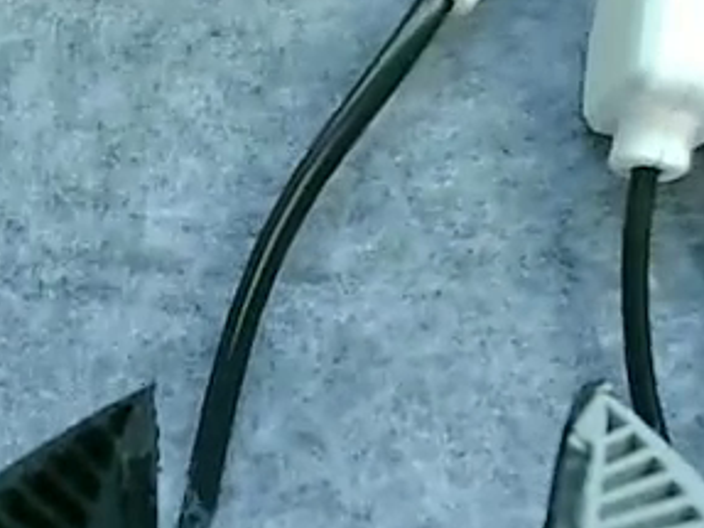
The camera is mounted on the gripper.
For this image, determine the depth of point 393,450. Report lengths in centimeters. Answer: It's about 15.2 centimeters away.
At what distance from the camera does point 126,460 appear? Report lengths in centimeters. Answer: Depth: 11.9 centimeters.
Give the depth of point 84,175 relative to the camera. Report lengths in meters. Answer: I'd estimate 0.160 meters.
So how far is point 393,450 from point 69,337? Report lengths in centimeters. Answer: roughly 4.8 centimeters
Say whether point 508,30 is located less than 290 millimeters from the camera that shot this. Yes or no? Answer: yes
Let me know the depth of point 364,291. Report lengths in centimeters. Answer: 15.7 centimeters, roughly.
